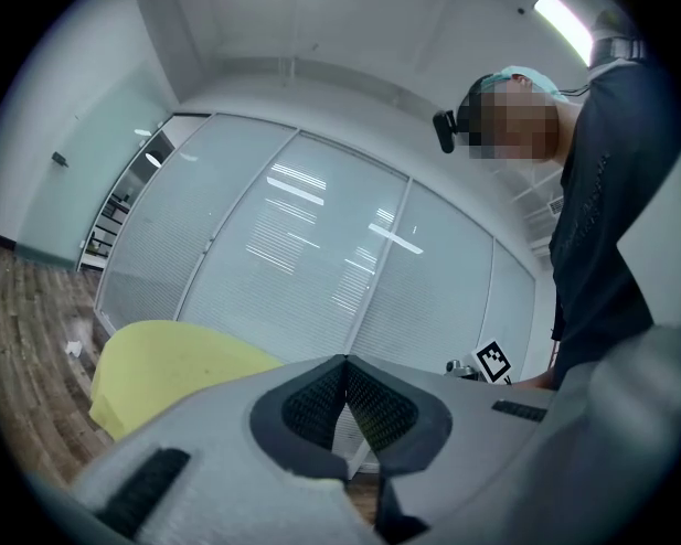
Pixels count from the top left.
Can you tell if point (486,340) is more than 20 inches away from the camera? Reply YES or NO.
YES
Tell which is farther away: point (493,280) or point (363,319).
The farther one is point (493,280).
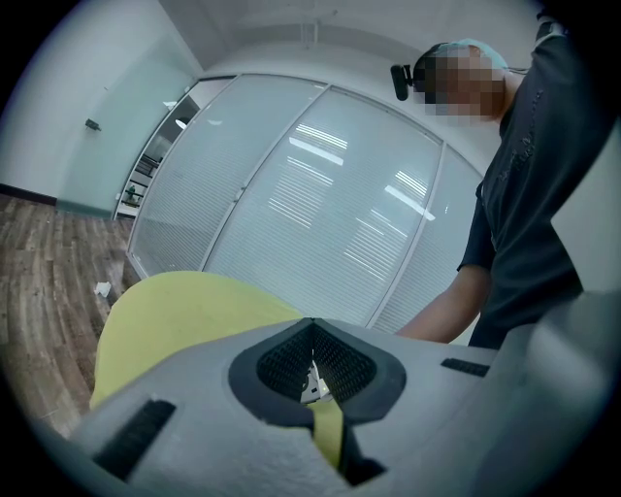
Can you tell if point (442,205) is more than 10 inches away from the camera? Reply YES or NO.
YES
